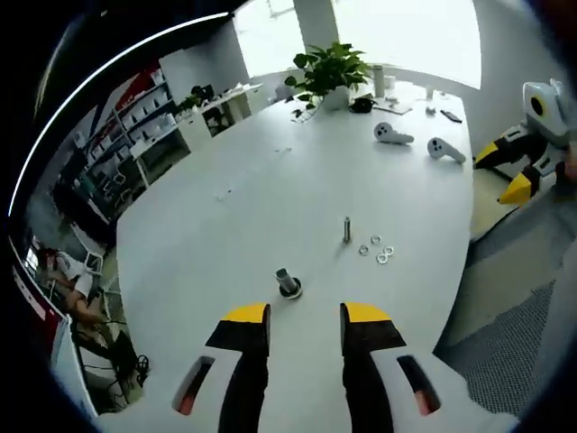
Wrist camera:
Q: Hey, which is nearer the camera, point (219, 87) or the potted plant @ (329, 70)?
A: potted plant @ (329, 70)
Q: Hey, which is nearer the camera, the thin threaded stud @ (346, 229) or the bench @ (270, 180)?
A: thin threaded stud
Q: Hey, which is nearer the camera, point (187, 236) or point (433, 268)?
A: point (433, 268)
